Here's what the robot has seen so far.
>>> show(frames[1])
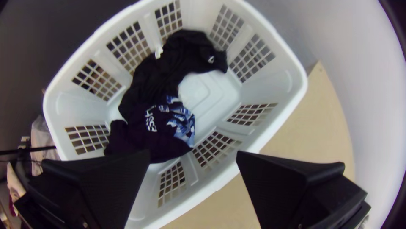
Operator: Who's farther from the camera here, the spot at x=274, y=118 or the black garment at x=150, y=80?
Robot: the black garment at x=150, y=80
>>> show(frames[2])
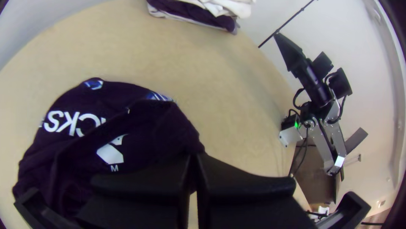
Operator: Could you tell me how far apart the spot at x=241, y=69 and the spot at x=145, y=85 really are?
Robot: ~28.9 cm
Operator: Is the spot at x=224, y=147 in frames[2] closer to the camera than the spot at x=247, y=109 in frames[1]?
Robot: yes
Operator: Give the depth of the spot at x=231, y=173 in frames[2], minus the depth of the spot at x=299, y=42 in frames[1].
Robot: -35.0 cm
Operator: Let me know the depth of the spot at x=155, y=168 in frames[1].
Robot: ~43.2 cm
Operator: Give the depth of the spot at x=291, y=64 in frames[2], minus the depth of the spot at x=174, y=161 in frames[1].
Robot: -18.9 cm
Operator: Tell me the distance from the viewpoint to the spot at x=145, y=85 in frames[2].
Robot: ~25.6 cm
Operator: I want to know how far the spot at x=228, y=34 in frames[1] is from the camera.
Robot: ~38.0 cm
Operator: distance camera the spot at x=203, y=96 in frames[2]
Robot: ~30.2 cm
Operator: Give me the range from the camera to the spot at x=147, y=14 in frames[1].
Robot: ~28.5 cm
